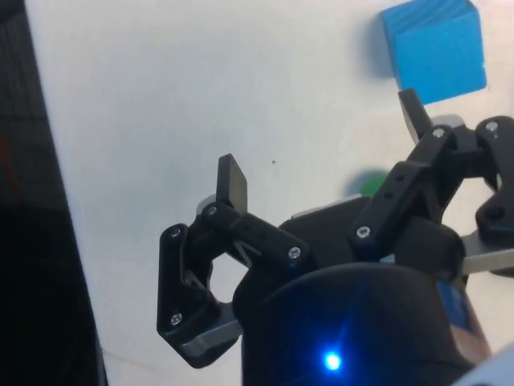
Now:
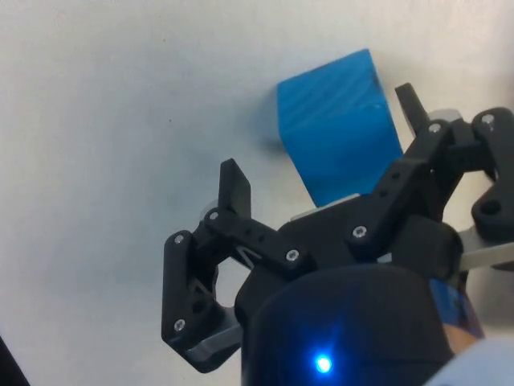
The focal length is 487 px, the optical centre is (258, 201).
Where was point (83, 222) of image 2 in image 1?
[180, 135]
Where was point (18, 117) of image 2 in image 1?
[151, 32]
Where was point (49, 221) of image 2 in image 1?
[152, 132]
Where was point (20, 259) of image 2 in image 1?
[118, 168]
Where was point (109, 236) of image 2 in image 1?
[198, 151]
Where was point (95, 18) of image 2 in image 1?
out of view
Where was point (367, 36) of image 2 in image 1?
out of view
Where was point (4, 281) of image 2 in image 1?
[99, 189]
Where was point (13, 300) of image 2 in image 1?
[101, 209]
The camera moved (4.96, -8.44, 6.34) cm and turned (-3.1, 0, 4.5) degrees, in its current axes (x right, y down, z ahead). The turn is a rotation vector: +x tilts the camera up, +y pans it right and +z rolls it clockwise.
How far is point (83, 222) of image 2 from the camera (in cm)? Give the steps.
Match in image 1: (180, 135)
Lens distortion: small
Corrected for the turn = (180, 135) rotated by (3.1, 0, -4.5) degrees = (173, 114)
Disparity in y = 114 − 222 = -108 px
Pixels from centre = 114 − 201 = -87 px
Depth = (focal length × move down − pixels from centre × move ahead) ÷ disparity = (487 × (-8.44) − (-87) × 6.34) ÷ (-108) = (-4110.28 − (-551.58)) ÷ (-108) = -3558.7 ÷ (-108) = 33.0 cm
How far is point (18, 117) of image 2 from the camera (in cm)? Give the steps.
Match in image 1: (151, 32)
Lens distortion: small
Corrected for the turn = (151, 32) rotated by (3.1, 0, -4.5) degrees = (135, 11)
Disparity in x = 135 − 18 = 117 px
Pixels from centre = 135 − 258 = -123 px
Depth = (focal length × move right − pixels from centre × move ahead) ÷ disparity = (487 × 4.96 − (-123) × 6.34) ÷ 117 = (2415.52 − (-779.82)) ÷ 117 = 3195.34 ÷ 117 = 27.3 cm
